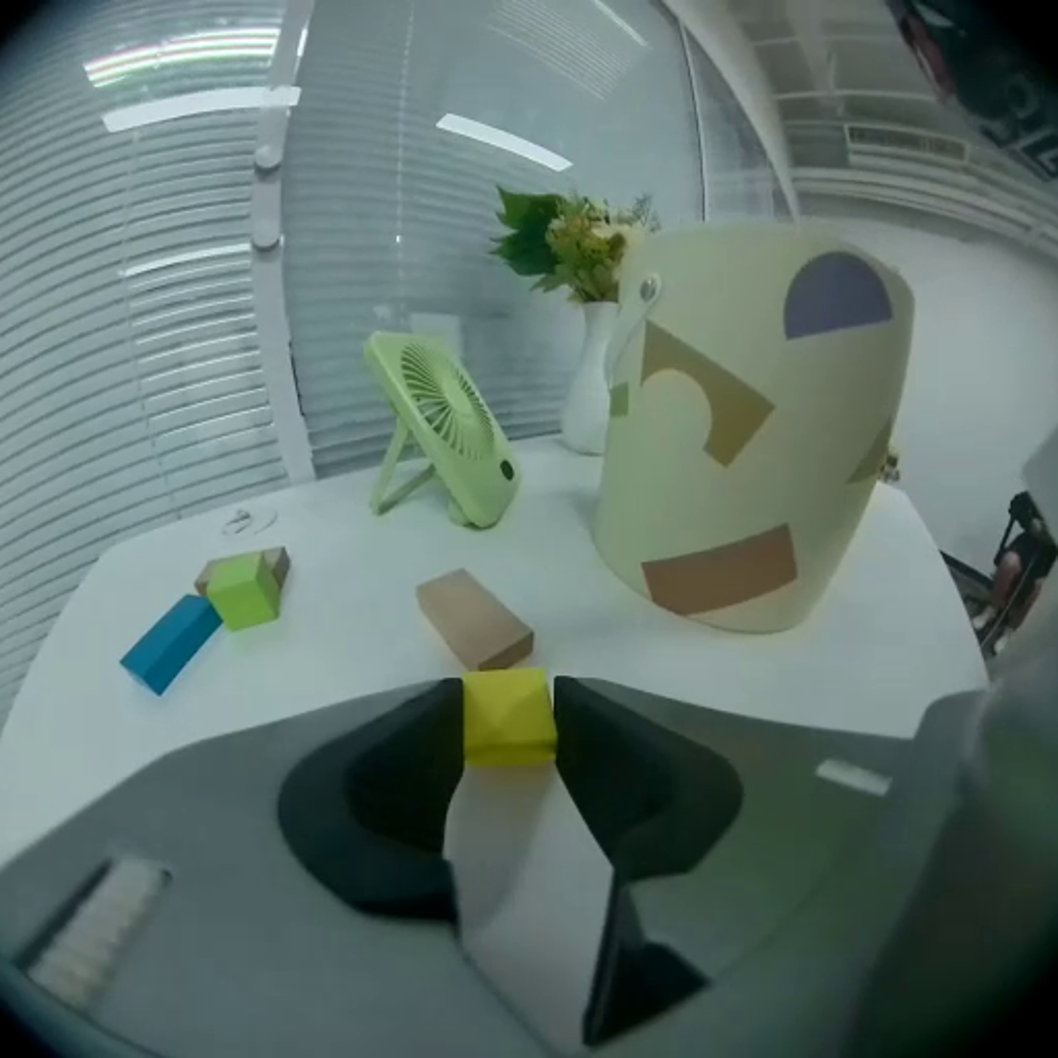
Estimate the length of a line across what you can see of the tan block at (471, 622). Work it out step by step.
True span: about 3.3 cm
Opposite edges: (449, 645), (497, 597)
Apparent span = sqrt((497 - 449)^2 + (645 - 597)^2) = 68 px
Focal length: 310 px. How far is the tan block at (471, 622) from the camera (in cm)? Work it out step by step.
Depth = focal length * true span / apparent span = 310 * 3.3 / 68 = 15.0 cm
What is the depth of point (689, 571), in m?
0.147
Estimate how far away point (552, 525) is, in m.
0.246
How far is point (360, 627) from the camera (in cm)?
15.1
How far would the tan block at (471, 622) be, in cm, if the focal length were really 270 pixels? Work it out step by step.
Depth = focal length * true span / apparent span = 270 * 3.3 / 68 = 13.1 cm
